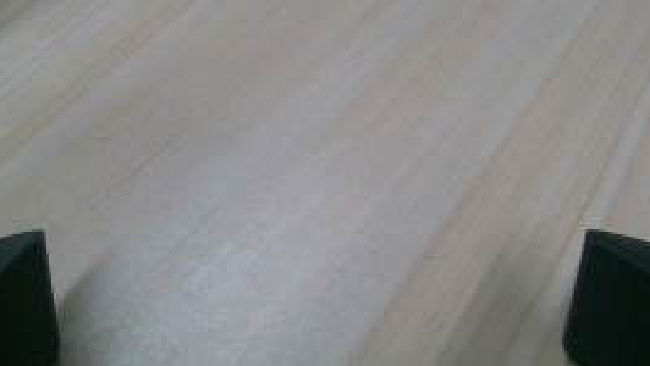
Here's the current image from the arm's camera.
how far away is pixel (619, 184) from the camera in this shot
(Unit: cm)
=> Roughly 13.8 cm
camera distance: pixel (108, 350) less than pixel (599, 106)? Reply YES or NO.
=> YES
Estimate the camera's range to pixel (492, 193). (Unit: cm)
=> Roughly 13.3 cm
